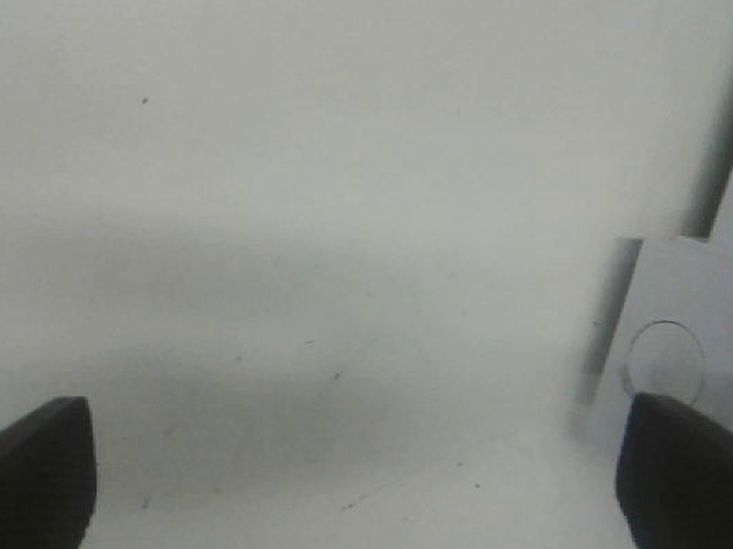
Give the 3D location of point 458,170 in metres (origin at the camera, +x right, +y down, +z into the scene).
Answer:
(0.034, -0.038, 0.253)

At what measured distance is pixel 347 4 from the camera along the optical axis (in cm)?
22.1

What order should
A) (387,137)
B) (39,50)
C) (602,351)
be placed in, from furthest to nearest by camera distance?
(602,351)
(387,137)
(39,50)

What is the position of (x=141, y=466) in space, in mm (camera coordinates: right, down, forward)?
(-79, 68, 244)

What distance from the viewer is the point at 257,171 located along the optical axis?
22.7cm

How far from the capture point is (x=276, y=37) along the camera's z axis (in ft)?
0.711

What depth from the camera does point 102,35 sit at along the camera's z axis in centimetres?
20.0

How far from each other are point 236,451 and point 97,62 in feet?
0.466

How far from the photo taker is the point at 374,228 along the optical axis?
9.76 inches

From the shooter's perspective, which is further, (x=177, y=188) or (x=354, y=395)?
(x=354, y=395)

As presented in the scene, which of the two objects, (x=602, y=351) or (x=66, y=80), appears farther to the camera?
(x=602, y=351)

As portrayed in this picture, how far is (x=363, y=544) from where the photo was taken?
291mm

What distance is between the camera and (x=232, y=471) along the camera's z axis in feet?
0.844

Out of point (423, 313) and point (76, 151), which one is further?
point (423, 313)

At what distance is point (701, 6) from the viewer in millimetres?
267

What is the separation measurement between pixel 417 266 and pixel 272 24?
10.0 centimetres

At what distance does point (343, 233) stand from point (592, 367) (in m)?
0.137

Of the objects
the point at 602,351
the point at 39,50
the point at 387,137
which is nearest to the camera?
the point at 39,50

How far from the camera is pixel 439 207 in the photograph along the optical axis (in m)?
0.255

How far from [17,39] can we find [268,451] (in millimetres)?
161

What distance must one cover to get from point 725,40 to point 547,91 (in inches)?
3.17

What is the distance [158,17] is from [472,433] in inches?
7.89

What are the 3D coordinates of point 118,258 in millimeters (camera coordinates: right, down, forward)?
(-79, -5, 220)
